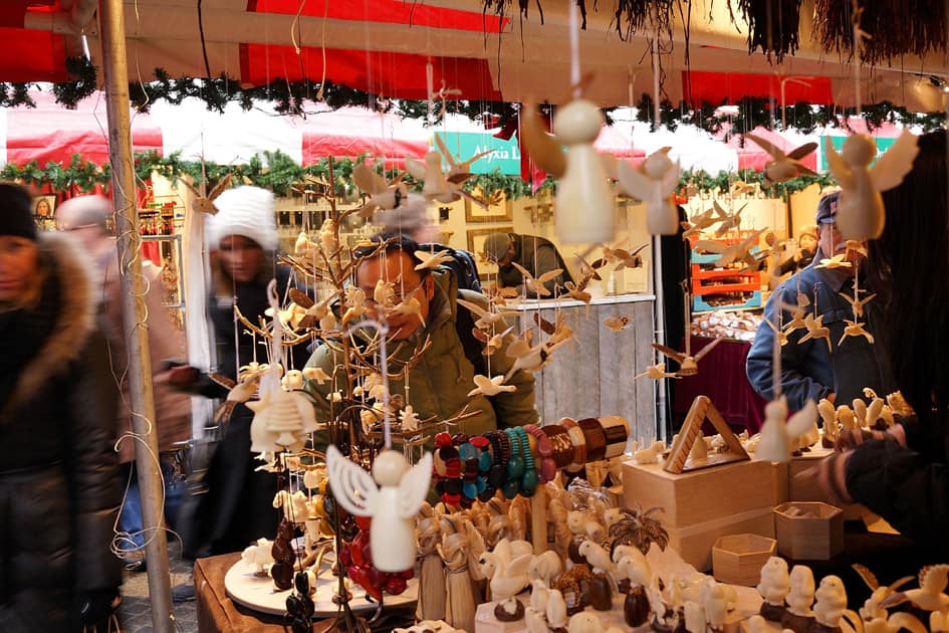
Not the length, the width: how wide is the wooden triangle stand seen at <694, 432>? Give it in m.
~0.12 m
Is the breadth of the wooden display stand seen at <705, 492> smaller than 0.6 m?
Yes
